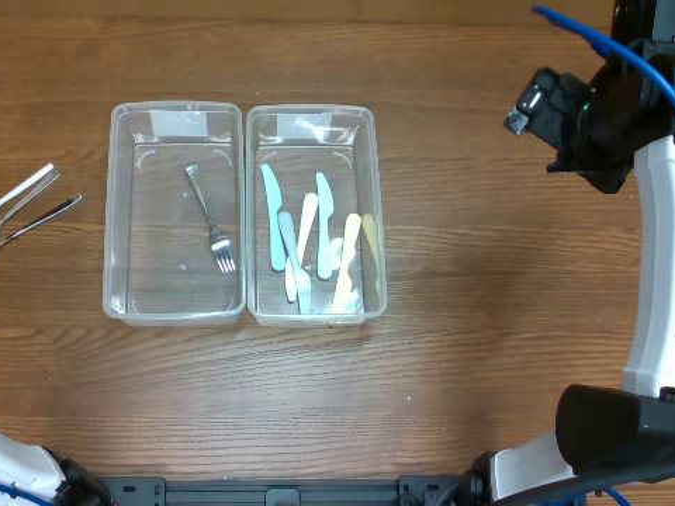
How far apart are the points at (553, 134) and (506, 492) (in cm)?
36.4
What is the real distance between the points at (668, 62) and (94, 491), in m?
0.68
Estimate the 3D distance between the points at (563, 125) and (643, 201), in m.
0.16
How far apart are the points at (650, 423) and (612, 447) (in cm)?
3.9
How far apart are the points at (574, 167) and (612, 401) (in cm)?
27.5
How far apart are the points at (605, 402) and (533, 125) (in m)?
0.28
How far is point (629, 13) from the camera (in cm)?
51.9
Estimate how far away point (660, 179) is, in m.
0.45
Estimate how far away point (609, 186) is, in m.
0.64
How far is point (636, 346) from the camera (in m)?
0.46
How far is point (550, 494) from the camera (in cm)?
60.2
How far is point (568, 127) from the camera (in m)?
0.60
